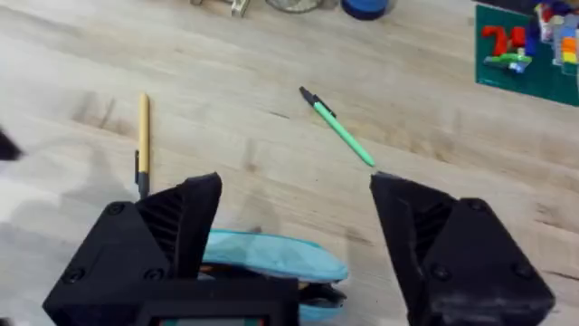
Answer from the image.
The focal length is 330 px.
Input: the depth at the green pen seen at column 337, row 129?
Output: 0.439 meters
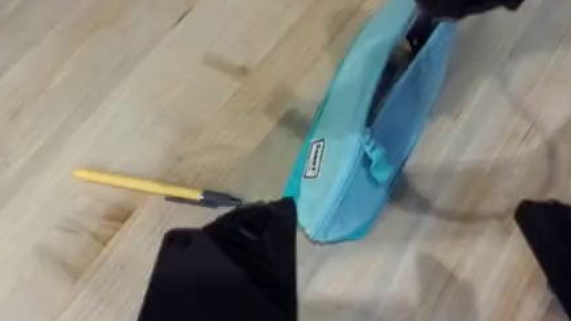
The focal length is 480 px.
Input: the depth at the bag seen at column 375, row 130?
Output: 0.349 meters
